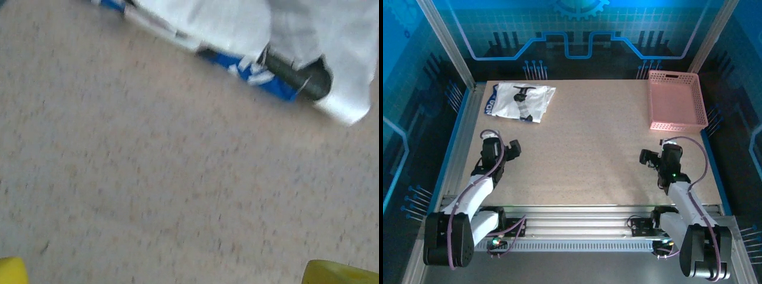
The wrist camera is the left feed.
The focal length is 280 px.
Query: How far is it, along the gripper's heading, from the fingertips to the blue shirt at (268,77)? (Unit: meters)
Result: Something like 0.191 meters.
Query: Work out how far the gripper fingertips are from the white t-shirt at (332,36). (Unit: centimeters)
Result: Around 25.4 centimeters to the white t-shirt at (332,36).
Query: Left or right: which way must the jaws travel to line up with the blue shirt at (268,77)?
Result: Should be right.
